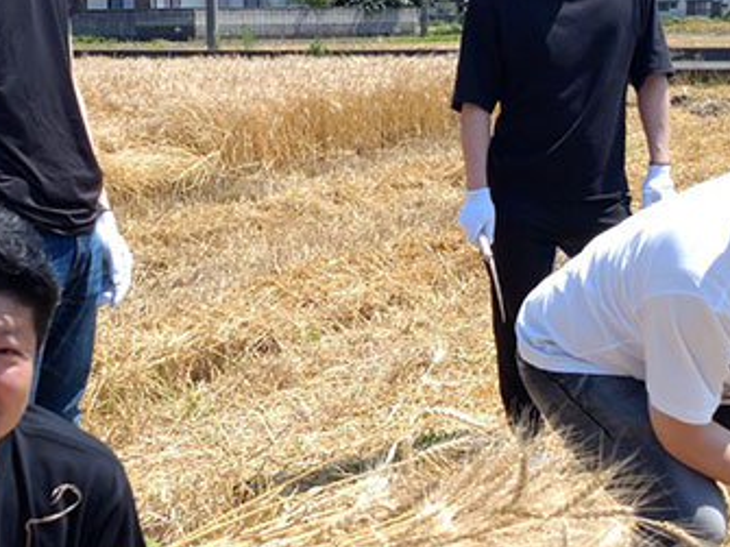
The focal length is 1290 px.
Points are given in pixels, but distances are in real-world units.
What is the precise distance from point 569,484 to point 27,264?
2.54ft

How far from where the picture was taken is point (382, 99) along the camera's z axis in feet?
45.1

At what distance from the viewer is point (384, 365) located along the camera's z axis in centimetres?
513

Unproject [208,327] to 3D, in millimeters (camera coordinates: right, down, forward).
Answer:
(-675, 235, 5527)

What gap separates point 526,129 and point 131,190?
21.5ft

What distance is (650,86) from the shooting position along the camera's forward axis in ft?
13.3

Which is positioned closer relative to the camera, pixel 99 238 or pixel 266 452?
pixel 99 238

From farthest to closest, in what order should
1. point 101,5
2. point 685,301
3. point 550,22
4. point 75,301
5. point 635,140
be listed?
point 101,5 > point 635,140 > point 550,22 > point 75,301 > point 685,301

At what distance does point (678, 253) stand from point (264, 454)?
189 cm

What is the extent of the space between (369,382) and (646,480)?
2.41 metres

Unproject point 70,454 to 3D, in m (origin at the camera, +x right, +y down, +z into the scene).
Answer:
(-0.42, 0.26, 1.83)

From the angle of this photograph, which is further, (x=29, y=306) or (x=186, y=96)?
(x=186, y=96)

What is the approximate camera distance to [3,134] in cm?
284

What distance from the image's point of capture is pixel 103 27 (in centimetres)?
5139

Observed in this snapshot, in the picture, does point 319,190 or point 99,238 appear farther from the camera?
point 319,190

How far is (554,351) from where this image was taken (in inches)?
112

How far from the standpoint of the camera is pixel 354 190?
10398 mm

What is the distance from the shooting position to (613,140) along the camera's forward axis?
390 cm

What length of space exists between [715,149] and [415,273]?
5910 mm

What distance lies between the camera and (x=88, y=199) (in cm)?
303

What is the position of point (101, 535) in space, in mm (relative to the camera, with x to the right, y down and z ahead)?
(-375, 372, 1807)

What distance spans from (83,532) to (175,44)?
39.0m

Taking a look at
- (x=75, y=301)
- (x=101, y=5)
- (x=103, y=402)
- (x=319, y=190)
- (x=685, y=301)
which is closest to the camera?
(x=685, y=301)
